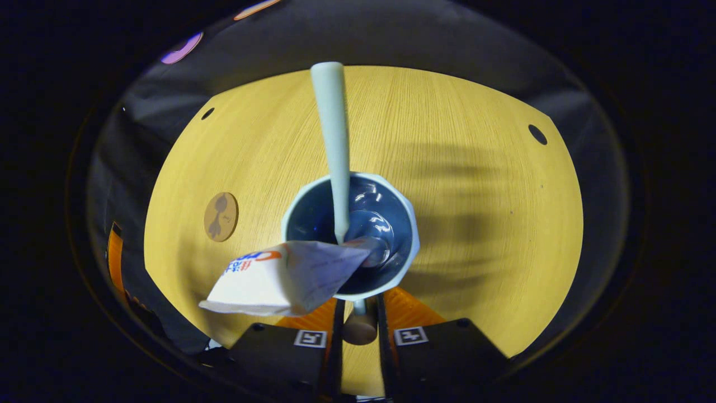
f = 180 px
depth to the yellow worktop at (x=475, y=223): 17.9 cm
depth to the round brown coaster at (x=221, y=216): 21.5 cm
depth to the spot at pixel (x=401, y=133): 22.3 cm
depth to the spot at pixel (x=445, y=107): 23.1 cm
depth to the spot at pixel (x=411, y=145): 21.6 cm
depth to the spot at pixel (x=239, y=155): 24.8 cm
